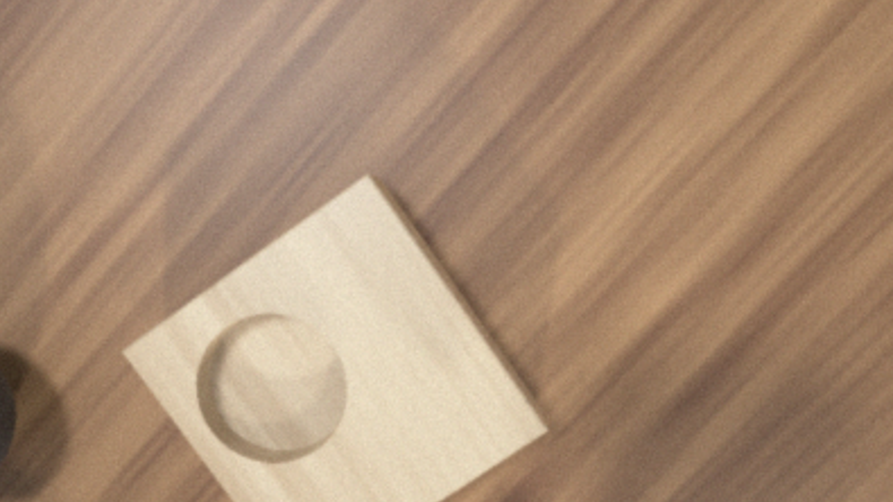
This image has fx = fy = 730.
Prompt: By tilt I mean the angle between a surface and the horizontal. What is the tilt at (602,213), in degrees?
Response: 0

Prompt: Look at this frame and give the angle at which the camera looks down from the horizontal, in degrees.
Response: 87

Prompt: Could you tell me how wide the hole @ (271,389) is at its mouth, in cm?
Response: 3.3

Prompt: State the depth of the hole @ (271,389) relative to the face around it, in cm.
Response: 0.9

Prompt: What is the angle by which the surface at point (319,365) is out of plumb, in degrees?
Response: 90

